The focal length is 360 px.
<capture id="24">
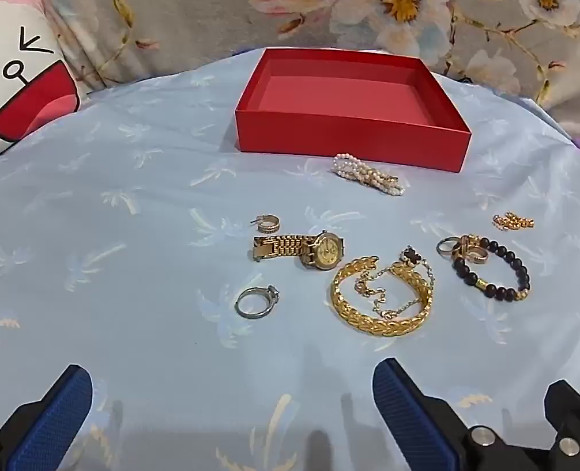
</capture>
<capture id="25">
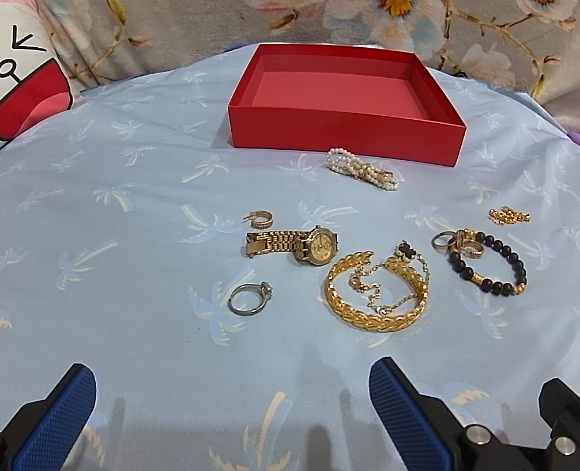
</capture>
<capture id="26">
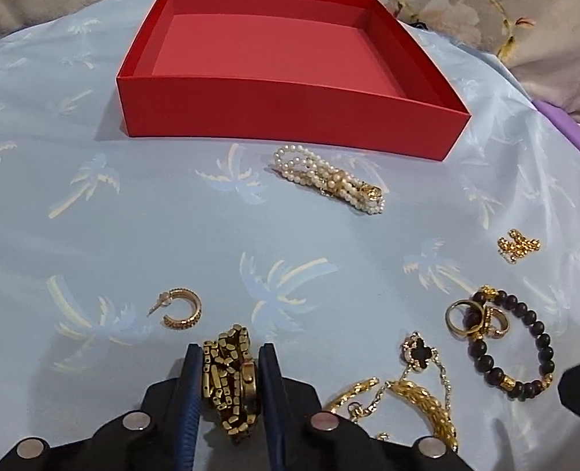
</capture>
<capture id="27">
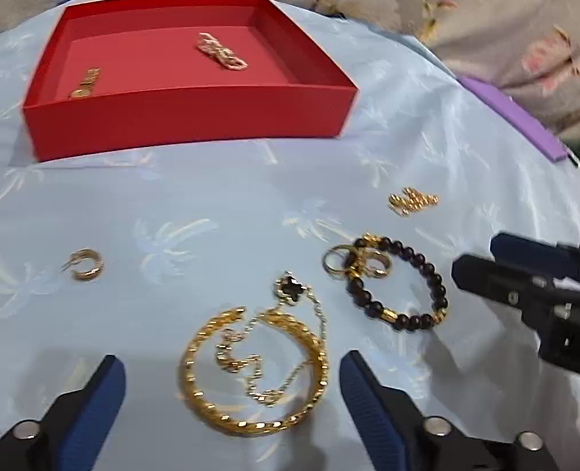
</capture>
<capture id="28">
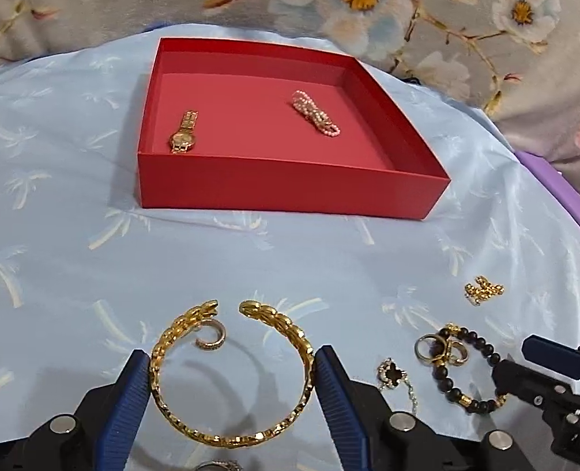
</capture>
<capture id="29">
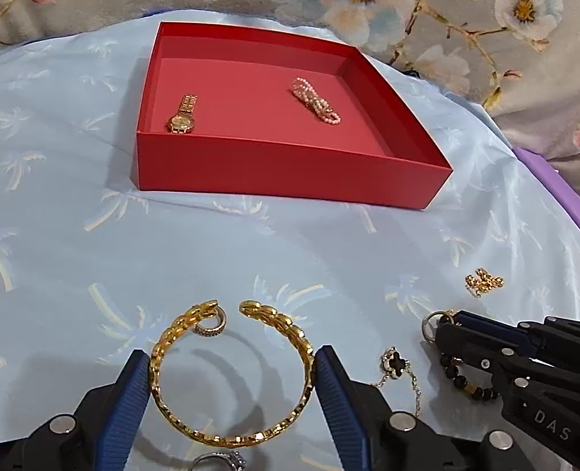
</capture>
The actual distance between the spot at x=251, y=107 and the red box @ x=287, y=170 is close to 12.8 cm.
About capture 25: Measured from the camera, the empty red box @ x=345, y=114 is 32.2 cm away.
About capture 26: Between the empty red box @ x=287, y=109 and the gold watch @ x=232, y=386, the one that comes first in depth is the gold watch.
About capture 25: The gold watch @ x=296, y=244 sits 21.8 cm from the camera.
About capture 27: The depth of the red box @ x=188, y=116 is 22.5 cm.
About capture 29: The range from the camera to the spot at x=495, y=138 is 55.0 cm.
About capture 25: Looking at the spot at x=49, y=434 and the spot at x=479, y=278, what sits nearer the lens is the spot at x=49, y=434.
